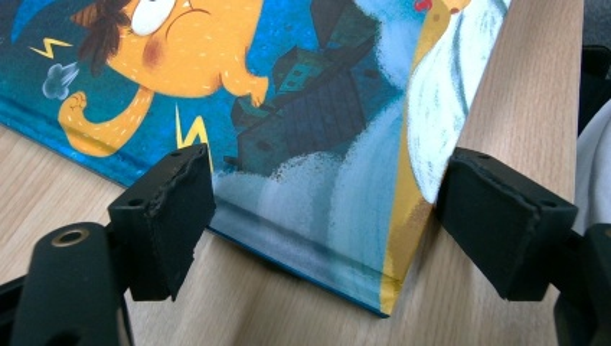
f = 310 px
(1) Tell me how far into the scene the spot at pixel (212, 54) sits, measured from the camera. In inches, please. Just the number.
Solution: 4.2
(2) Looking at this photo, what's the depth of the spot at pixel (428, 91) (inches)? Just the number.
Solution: 3.5
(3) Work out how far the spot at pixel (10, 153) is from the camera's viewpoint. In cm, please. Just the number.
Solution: 12.4
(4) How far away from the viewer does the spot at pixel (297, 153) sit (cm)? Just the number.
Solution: 9.4
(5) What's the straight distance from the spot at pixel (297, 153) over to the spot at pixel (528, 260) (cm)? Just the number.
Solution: 6.1
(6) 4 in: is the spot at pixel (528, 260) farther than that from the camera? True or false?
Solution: false
